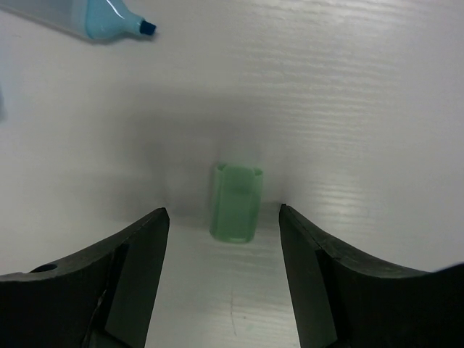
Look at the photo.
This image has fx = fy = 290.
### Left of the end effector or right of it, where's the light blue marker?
Confirmed: left.

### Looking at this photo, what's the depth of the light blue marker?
It's 10.9 centimeters away.

